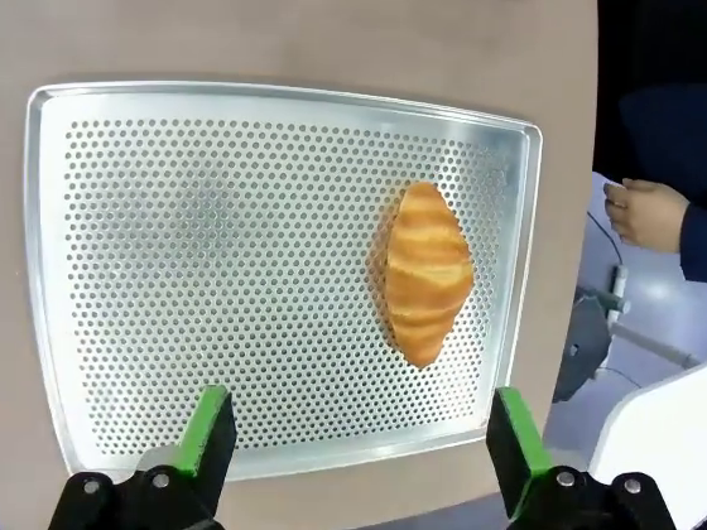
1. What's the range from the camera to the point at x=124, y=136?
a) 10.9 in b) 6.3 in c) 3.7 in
a
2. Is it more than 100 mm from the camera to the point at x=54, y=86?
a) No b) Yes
b
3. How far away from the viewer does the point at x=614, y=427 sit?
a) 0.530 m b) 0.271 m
a
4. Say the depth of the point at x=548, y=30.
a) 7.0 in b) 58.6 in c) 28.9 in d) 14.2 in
d
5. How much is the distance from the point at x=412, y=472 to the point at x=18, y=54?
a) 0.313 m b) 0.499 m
b
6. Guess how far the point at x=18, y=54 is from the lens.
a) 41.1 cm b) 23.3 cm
b
